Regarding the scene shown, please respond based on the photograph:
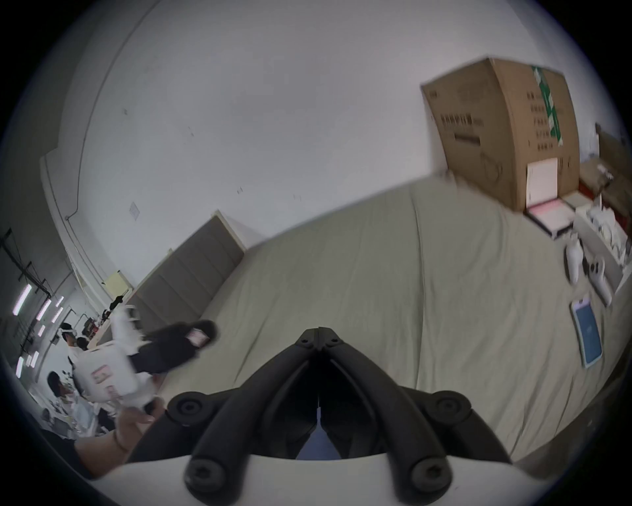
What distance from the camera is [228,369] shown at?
0.476 m

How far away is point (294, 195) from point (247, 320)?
78.1 cm

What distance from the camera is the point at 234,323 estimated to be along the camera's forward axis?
2.203 feet

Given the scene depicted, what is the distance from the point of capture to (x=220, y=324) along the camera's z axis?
710 millimetres

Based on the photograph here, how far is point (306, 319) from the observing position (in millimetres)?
518

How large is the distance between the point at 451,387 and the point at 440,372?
37mm

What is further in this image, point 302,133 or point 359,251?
point 302,133

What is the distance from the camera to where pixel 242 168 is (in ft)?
3.453

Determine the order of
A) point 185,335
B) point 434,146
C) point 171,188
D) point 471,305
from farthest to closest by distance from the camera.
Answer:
point 171,188 > point 434,146 > point 471,305 > point 185,335

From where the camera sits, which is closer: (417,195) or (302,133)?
(417,195)

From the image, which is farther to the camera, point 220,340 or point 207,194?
point 207,194

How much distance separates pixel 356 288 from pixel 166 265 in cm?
94.3

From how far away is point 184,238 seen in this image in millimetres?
1484

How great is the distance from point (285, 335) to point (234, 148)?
3.595ft

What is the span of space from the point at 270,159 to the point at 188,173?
68.2 cm

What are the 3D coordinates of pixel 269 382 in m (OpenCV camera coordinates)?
(-0.018, 0.049, 0.059)

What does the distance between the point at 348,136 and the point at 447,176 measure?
0.573m

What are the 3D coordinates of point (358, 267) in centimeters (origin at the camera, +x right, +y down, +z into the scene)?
(13.8, 4.7, 58.9)

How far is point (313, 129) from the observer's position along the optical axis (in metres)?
0.873

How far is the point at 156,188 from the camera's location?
3.929ft

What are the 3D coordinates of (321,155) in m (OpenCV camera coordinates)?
(0.033, -0.547, 0.955)

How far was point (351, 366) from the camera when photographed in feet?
0.225

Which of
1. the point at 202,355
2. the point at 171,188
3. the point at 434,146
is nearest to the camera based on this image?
the point at 202,355
